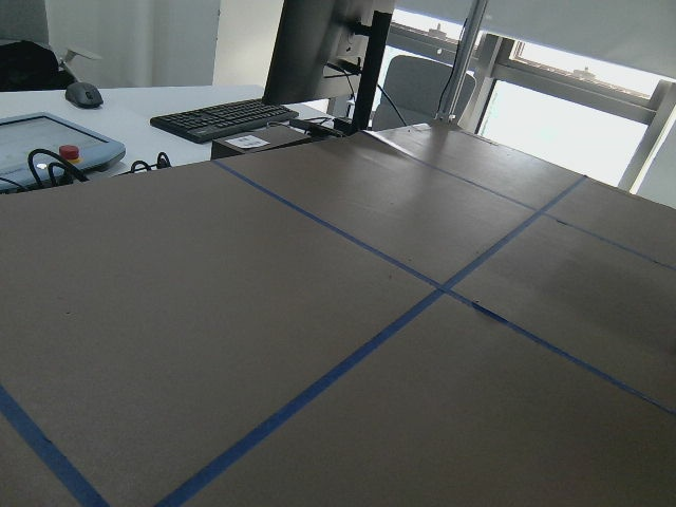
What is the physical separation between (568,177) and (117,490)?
3.577 feet

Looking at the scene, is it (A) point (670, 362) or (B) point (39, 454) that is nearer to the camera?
(B) point (39, 454)

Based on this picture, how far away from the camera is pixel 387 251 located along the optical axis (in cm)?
61.0

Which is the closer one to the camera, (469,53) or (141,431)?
(141,431)

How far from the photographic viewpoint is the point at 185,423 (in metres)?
0.33

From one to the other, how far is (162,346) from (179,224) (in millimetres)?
204

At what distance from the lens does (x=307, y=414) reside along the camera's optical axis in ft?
1.18

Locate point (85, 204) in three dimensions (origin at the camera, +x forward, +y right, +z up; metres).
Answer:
(0.550, -0.284, 0.058)

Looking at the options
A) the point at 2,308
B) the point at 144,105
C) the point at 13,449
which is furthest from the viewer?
the point at 144,105

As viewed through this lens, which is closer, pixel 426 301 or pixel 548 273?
pixel 426 301

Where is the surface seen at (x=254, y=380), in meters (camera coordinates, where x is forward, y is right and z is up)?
(0.377, -0.065, -0.096)

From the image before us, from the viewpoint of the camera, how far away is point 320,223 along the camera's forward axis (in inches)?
25.11

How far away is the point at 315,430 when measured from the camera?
34.9 cm

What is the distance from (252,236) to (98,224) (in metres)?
0.16

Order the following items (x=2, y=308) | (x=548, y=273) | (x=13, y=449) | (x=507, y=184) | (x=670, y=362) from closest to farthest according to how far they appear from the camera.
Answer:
(x=13, y=449), (x=2, y=308), (x=670, y=362), (x=548, y=273), (x=507, y=184)

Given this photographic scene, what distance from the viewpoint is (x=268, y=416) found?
0.35 metres

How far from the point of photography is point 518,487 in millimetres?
344

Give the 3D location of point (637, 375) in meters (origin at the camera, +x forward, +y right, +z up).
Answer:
(0.495, 0.303, -0.122)

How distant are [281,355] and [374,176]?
1.617 ft

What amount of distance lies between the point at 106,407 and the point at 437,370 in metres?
0.27

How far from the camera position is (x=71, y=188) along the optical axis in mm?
574

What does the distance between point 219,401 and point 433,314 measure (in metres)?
0.25

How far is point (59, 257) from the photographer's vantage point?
45.7 cm
